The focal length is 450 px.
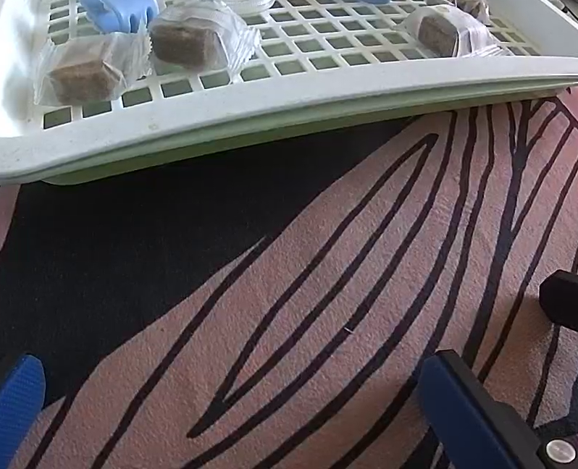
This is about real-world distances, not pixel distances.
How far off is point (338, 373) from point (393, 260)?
0.139 feet

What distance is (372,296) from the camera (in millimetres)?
132

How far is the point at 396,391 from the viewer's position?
11.5 centimetres

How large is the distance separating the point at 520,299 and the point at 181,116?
0.402 ft

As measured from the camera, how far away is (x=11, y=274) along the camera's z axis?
4.72 inches

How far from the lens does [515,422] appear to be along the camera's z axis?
79mm

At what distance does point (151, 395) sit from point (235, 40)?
0.13 m

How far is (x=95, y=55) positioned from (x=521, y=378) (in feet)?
0.59

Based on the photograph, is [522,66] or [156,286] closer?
[156,286]

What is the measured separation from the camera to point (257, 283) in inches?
5.12

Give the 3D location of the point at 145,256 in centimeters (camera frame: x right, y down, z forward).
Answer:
(-4.4, 0.7, 13.1)

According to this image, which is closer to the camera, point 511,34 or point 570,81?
point 570,81

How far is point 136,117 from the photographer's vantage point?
11.3 cm

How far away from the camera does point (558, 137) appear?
0.630 ft

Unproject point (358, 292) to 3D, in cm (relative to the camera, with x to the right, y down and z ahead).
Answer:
(2.1, 1.7, 13.2)

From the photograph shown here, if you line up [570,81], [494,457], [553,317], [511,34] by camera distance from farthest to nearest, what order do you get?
1. [511,34]
2. [570,81]
3. [553,317]
4. [494,457]

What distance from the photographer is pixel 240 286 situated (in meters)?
0.13
